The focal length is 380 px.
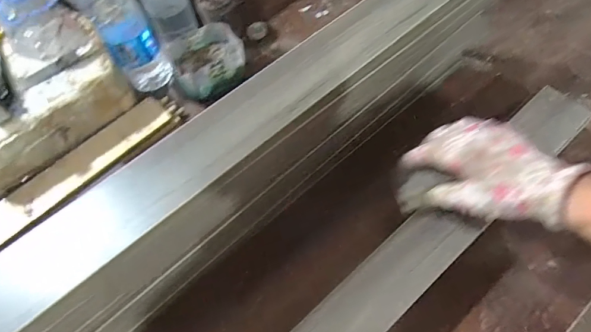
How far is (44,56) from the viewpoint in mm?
495

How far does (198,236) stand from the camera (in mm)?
351

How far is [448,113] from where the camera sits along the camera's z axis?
570 millimetres

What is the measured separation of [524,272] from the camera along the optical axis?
427 millimetres

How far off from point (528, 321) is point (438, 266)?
0.413 ft

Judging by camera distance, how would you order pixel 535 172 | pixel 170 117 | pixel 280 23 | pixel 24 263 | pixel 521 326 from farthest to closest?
pixel 280 23 → pixel 170 117 → pixel 521 326 → pixel 24 263 → pixel 535 172

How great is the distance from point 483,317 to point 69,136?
54.2 centimetres

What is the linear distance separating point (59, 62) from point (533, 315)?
637mm

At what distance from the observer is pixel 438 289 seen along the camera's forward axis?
0.430 m

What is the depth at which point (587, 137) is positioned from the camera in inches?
19.77

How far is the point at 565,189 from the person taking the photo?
0.938ft

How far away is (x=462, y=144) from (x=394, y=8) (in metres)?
0.147

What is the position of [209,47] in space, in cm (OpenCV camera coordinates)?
(-12.9, -18.0, 57.0)

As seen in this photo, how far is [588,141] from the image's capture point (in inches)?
19.75

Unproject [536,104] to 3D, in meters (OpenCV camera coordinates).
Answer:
(0.314, -0.081, 0.490)

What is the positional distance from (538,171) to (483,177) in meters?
0.040

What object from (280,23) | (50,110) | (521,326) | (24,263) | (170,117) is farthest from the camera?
(280,23)

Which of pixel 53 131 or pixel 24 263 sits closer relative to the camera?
pixel 24 263

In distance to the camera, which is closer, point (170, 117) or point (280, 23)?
point (170, 117)

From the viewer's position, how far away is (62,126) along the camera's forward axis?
0.472m

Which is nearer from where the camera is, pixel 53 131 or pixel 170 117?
pixel 53 131

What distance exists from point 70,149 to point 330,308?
1.295ft

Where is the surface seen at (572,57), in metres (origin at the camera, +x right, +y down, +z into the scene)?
(0.412, -0.161, 0.558)
